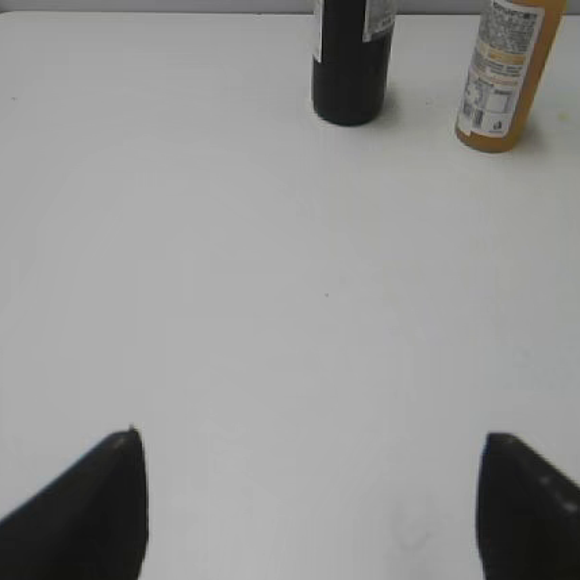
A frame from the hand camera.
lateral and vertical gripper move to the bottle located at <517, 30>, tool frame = right by 14cm and up by 9cm
